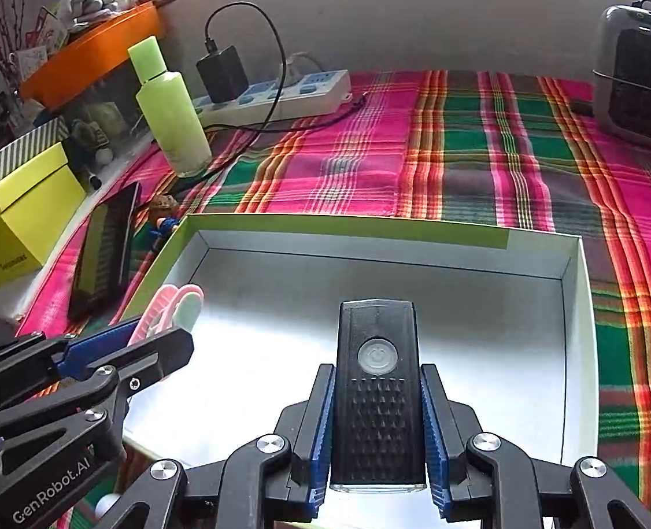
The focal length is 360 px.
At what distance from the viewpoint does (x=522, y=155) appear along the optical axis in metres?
0.24

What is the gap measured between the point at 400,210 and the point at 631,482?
0.690 ft

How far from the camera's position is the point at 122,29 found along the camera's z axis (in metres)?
0.38

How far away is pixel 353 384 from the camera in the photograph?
0.10 m

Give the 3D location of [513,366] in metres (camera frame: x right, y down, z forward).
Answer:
(0.087, 0.047, 0.144)

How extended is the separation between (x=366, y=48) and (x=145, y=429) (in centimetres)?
52.9

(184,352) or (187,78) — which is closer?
(184,352)

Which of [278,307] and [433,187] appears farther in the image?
[433,187]

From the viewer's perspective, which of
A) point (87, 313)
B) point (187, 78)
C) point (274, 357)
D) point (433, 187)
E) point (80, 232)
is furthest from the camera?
point (187, 78)

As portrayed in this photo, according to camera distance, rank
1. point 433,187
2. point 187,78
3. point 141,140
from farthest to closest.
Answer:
point 187,78, point 141,140, point 433,187

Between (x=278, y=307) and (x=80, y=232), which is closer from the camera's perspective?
(x=278, y=307)

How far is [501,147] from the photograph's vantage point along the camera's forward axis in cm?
25.6

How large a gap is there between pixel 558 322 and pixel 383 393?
11.1cm

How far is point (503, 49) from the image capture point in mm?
388

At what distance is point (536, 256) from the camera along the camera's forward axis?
0.517ft

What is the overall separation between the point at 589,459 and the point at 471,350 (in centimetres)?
10.1

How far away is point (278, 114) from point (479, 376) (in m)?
0.34

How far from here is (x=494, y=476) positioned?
6.0 centimetres

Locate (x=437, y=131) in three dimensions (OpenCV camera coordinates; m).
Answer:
(0.096, -0.119, 0.289)

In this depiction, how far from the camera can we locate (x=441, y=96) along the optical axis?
33.6 centimetres

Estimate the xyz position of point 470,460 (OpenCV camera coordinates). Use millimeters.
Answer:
(33, 45, 68)

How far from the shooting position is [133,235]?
0.998 ft

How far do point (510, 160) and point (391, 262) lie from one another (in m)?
0.14
